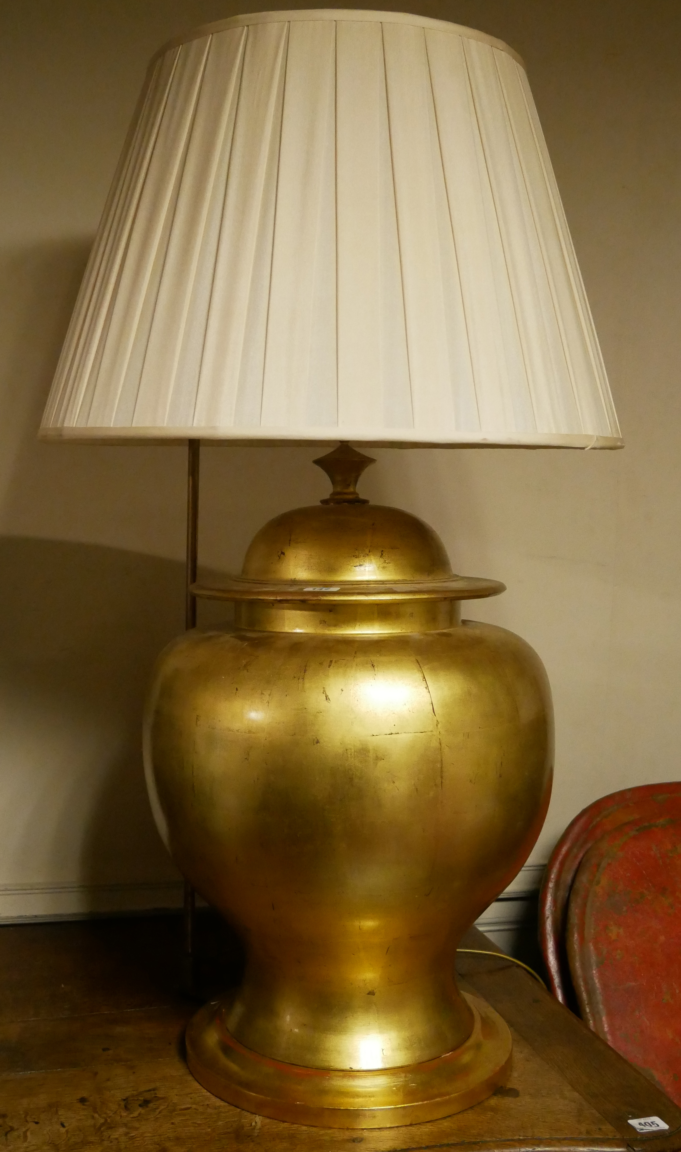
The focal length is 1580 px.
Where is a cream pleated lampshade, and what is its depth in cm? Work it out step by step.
Position in the image: (332, 249)
Edge pixels: (92, 254), (571, 249)
Apparent span = √((571 − 92)² + (254 − 249)²) = 479 px
True span ≈ 35.4 cm
Distance = focal length × true span / apparent span = 1580 × 35.4 / 479 = 116.8 cm
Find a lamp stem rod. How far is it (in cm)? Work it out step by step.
Position in the image: (192, 624)
Edge pixels: (188, 993), (192, 440)
Apparent span = √((192 − 188)² + (993 − 440)²) = 553 px
True span ≈ 53.2 cm
Distance = focal length × true span / apparent span = 1580 × 53.2 / 553 = 152.0 cm
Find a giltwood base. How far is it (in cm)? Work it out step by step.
Position in the image: (350, 1086)
Edge pixels: (194, 1075), (507, 1077)
Apparent span = √((507 − 194)² + (1077 − 1075)²) = 313 px
True span ≈ 25.3 cm
Distance = focal length × true span / apparent span = 1580 × 25.3 / 313 = 127.7 cm
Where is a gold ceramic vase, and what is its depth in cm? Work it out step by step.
Position in the image: (348, 812)
Edge pixels: (348, 448), (353, 1126)
Apparent span = √((353 − 348)² + (1126 − 448)²) = 678 px
True span ≈ 54.0 cm
Distance = focal length × true span / apparent span = 1580 × 54.0 / 678 = 125.8 cm
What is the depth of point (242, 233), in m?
1.155
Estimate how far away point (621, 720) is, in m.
1.873
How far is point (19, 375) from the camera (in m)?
1.657
